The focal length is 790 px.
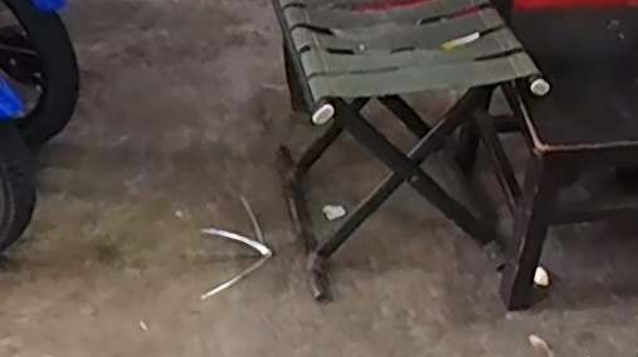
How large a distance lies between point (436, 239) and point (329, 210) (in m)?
0.17

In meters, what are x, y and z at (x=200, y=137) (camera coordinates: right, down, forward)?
(-0.202, -0.070, 1.364)

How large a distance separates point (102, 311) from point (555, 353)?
0.61 meters

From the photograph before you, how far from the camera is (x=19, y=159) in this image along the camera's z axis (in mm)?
974

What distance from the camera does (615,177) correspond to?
1.20 meters

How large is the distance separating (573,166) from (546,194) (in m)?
0.35

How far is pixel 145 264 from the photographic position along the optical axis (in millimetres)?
1150

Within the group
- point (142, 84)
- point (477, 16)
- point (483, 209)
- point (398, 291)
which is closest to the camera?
point (477, 16)

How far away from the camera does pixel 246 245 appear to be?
1164mm

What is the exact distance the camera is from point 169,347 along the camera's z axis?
40.56 inches

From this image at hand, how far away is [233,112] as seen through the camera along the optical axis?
55.47 inches

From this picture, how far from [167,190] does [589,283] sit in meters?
0.66

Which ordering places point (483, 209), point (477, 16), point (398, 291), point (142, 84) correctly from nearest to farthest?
point (477, 16)
point (398, 291)
point (483, 209)
point (142, 84)

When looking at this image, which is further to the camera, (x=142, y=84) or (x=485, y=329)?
(x=142, y=84)

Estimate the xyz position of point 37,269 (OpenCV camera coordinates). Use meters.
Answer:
(-0.401, 0.130, 1.145)

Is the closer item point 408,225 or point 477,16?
point 477,16

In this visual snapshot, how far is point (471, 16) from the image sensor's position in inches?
39.26

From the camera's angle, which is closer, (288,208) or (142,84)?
(288,208)

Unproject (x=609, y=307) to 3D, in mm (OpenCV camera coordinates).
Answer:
(397, 176, 1055)

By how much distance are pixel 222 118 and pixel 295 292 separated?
41.8cm

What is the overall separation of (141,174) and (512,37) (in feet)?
2.14

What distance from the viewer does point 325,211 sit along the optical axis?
120.9 centimetres

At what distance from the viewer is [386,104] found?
1251 mm
